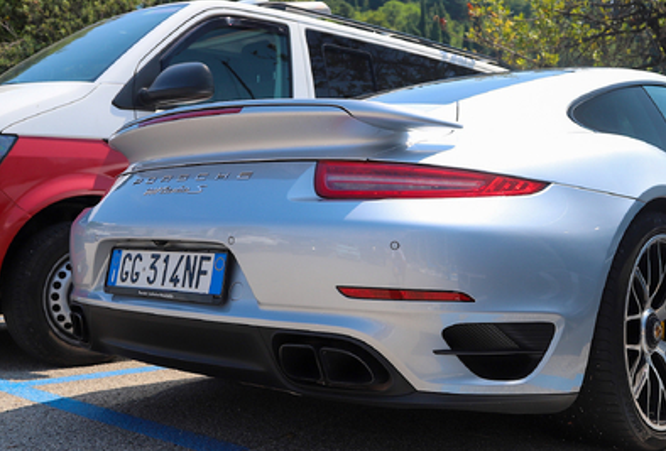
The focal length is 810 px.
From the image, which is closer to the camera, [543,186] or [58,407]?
[543,186]

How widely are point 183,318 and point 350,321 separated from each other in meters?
0.57

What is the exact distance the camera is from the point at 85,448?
2675 mm

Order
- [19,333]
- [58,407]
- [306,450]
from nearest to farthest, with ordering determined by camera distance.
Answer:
[306,450]
[58,407]
[19,333]

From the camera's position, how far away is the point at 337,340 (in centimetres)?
216

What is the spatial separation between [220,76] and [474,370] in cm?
293

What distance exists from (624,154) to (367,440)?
129 centimetres

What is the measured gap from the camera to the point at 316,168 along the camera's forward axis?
90.4 inches

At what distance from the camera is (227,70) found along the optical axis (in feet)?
15.3

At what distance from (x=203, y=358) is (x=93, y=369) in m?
1.88

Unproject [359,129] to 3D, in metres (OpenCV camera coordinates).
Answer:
(0.07, -0.27, 2.24)

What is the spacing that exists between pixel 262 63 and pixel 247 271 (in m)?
2.78

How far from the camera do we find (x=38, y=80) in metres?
4.46

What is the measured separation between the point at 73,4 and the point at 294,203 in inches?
949

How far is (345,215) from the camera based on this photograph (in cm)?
216

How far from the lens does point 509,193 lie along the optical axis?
2.19 metres

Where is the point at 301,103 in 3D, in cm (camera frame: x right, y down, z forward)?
(-9, -35, 232)

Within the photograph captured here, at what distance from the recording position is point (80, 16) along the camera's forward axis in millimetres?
24074

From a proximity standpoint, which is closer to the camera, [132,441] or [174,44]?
[132,441]

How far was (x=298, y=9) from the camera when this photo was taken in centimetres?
520

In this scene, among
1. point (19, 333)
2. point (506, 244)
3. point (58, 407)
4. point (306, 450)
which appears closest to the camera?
point (506, 244)

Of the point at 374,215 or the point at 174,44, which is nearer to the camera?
the point at 374,215

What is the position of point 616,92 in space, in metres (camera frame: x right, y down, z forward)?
(1.08, -0.51, 3.02)
